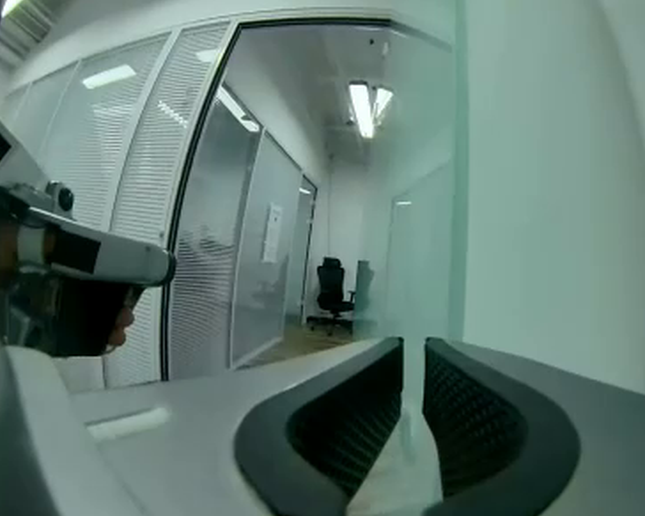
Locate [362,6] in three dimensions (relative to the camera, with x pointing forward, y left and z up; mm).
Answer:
(936, -87, 1159)

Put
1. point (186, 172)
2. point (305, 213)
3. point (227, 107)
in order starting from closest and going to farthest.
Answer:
point (186, 172) → point (227, 107) → point (305, 213)

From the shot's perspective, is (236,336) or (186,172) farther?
(236,336)

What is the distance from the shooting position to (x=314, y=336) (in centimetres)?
353.9

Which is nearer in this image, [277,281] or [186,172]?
[186,172]

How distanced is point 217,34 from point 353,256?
3.344 metres

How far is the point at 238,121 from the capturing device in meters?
2.002

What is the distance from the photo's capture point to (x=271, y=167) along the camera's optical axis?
8.639 feet

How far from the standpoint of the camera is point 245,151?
218.7cm

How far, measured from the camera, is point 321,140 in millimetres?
3808

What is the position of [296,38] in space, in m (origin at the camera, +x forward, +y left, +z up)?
(2.403, 0.448, 2.280)

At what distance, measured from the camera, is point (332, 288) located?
3.865m

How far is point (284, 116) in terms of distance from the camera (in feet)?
8.650

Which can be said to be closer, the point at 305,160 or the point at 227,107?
the point at 227,107

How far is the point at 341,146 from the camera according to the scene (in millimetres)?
4213

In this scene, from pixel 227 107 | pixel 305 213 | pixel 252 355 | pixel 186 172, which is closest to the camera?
pixel 186 172

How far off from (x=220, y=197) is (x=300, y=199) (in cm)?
161.7

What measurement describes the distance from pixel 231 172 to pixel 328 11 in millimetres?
1363

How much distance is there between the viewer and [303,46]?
99.02 inches

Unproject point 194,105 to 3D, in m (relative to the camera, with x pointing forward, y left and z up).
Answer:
(1.141, 0.630, 0.654)

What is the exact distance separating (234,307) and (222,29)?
6.352ft

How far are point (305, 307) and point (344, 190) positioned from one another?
73.81 inches

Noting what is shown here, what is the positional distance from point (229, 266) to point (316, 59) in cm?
243.4
